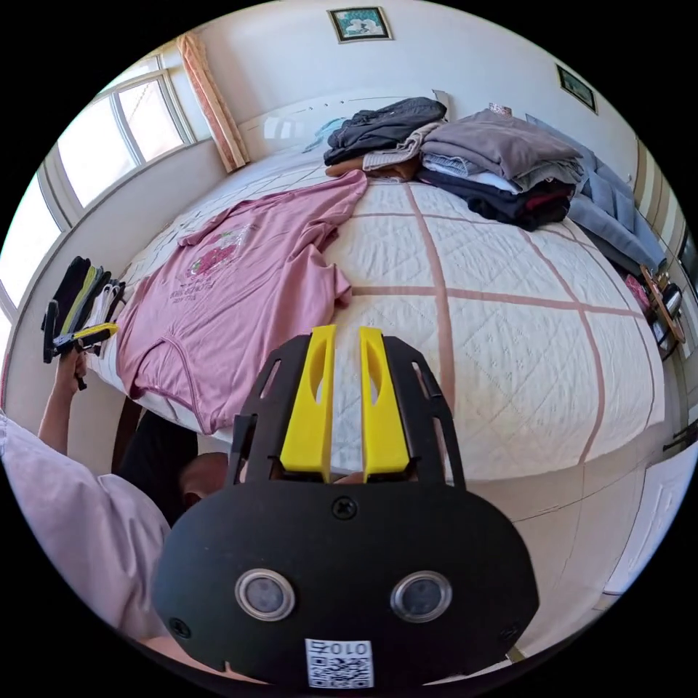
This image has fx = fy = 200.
the point at column 331, row 177 camera distance:
50.3 cm
excess range of the point at column 500, row 457 relative to the point at column 285, row 453:
7.8 cm
camera depth of the point at column 428, row 304:
19.7 cm
